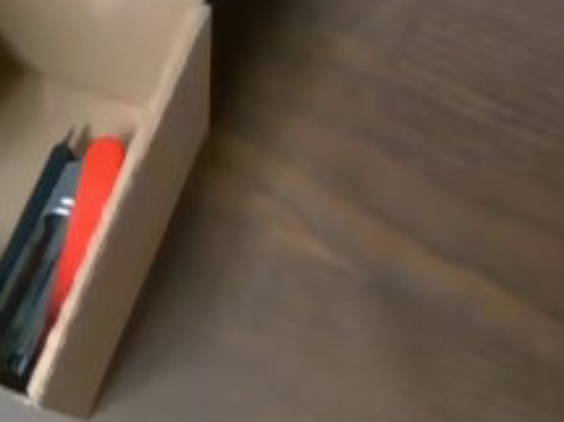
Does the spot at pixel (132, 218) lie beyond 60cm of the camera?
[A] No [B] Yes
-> [A] No
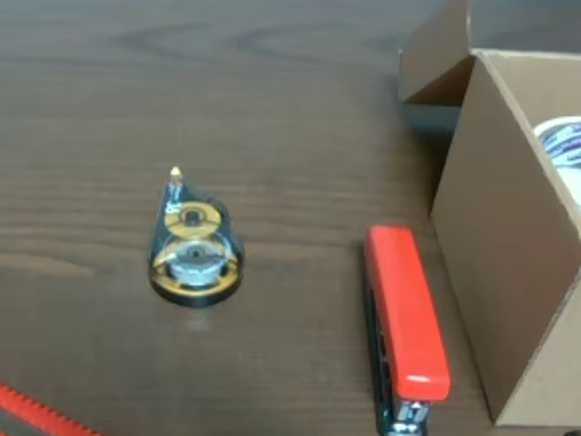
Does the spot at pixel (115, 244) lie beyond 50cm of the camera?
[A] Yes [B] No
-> [B] No
